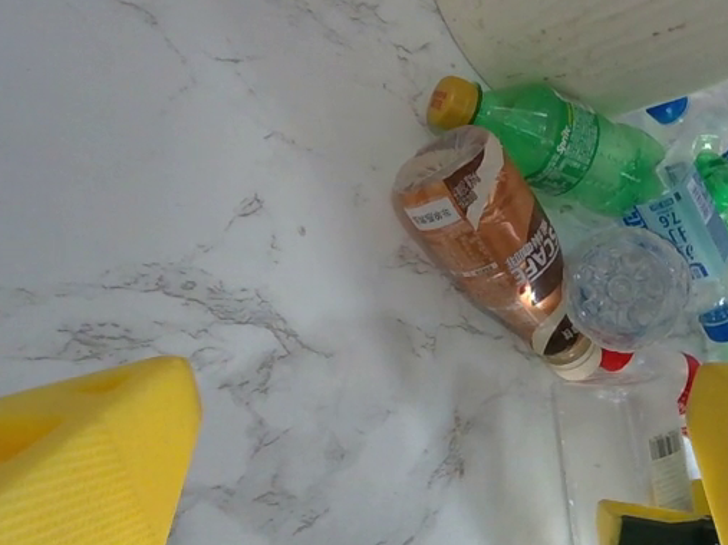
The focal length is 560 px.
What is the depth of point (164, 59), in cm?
24.5
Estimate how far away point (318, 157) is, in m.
0.282
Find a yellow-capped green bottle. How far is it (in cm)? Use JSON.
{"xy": [585, 158], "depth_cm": 33.0}
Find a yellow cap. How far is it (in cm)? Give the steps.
Location: (454, 101)
Endpoints: (432, 98), (476, 110)
Apparent size = sqrt((476 - 432)^2 + (110 - 98)^2) = 46 px
True size: about 2.6 cm
Depth = focal length * true size / apparent size = 560 * 2.6 / 46 = 31.7 cm
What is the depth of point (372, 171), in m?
0.301
